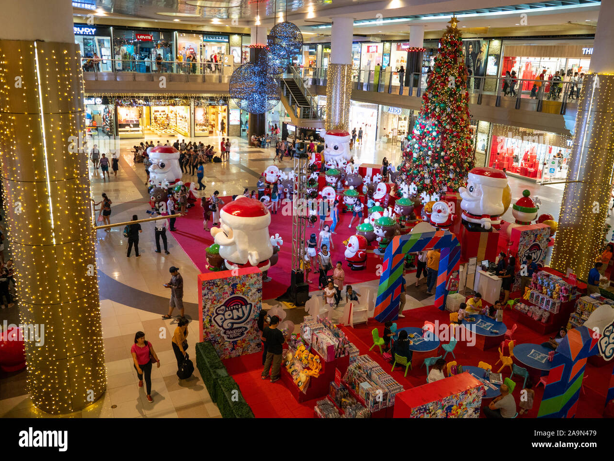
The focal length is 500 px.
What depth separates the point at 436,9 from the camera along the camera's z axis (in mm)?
16900

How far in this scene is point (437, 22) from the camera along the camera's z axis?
22.1m

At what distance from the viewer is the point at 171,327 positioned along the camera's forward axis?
936 cm

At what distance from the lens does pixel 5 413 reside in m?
6.83

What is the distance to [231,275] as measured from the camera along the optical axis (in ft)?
26.6

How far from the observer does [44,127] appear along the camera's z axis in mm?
6005

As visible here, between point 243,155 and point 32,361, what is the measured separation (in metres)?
21.1

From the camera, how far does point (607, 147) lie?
10.9 meters

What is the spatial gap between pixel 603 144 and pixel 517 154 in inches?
547

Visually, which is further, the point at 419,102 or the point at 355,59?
the point at 355,59

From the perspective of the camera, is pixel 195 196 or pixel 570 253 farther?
pixel 195 196

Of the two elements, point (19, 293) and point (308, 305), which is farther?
point (308, 305)

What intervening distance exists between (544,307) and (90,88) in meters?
21.1

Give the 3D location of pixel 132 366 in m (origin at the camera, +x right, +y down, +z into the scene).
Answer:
(-2.81, 2.20, 8.08)

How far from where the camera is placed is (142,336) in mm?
6910

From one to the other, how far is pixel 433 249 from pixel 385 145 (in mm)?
22515

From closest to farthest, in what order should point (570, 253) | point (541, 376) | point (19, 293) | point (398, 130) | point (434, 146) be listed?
point (19, 293), point (541, 376), point (570, 253), point (434, 146), point (398, 130)

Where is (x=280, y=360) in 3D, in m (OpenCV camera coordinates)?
(-0.41, 2.03, 7.82)

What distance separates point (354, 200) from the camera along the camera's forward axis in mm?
16185

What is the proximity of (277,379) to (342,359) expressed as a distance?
43.6 inches

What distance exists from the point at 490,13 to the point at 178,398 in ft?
55.1

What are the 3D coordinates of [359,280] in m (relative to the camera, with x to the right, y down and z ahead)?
(1.24, 1.19, 11.83)

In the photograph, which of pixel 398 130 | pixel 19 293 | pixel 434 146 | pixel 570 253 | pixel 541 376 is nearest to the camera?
pixel 19 293
